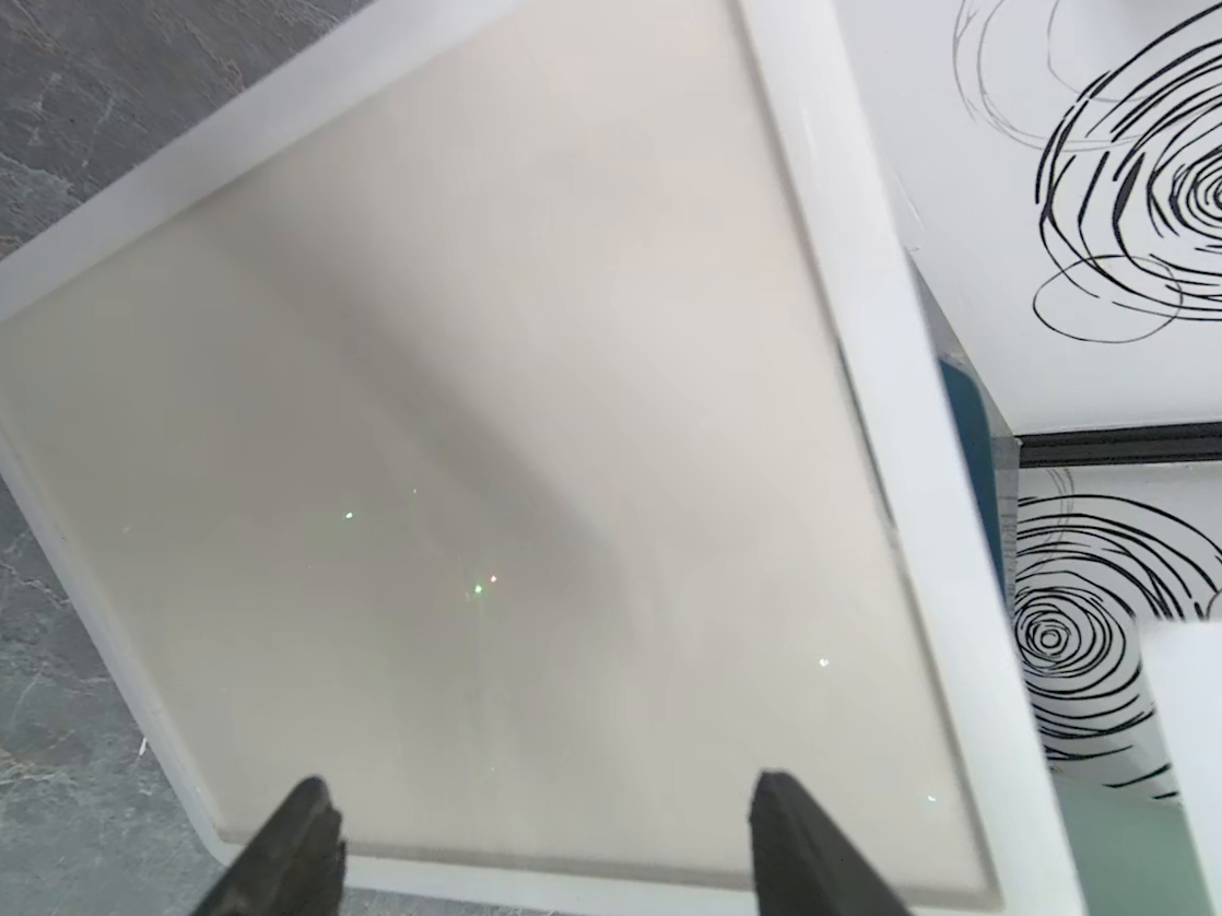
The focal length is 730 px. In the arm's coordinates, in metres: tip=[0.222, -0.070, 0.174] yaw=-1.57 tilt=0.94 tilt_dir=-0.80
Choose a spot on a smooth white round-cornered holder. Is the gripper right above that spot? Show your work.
Smooth white round-cornered holder: pixel (466, 389)
Spot straight below the gripper: (191, 637)
Offset right in the picture ≈ 0.010 m
Offset up in the picture ≈ 0.051 m
Picture right, in the arm's axes = (cos(yaw), sin(yaw)) = (cos(-1.57), sin(-1.57)) = (0.001, -1.000)
Picture up, in the arm's axes = (-sin(yaw), cos(yaw)) = (1.000, 0.001)
Move = offset right · picture right + offset up · picture up = 0.010 · (0.001, -1.000) + 0.051 · (1.000, 0.001) = (0.051, -0.010) m
Goal = tip + move = (0.222, -0.070) + (0.051, -0.010) = (0.273, -0.080) m
Distance to move = √(0.051² + (-0.010)²) = 0.052 m
Lined up (within 0.02 m)? 0.052 ≥ 0.02, so no
